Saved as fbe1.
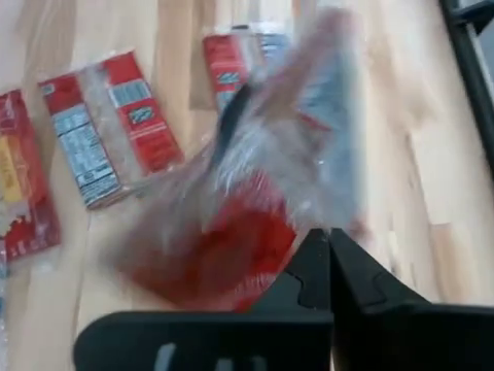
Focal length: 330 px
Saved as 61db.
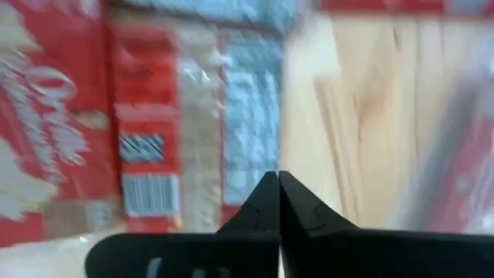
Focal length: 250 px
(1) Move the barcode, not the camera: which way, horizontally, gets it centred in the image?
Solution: right
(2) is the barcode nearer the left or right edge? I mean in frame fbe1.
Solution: left
